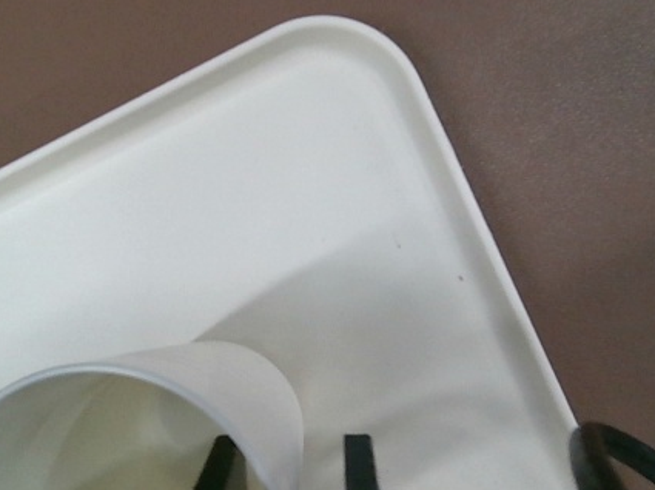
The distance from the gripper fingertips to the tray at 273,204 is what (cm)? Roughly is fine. About 8 cm straight-line.
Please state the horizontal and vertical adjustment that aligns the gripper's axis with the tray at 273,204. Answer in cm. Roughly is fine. Shift 1 cm left and 7 cm up.
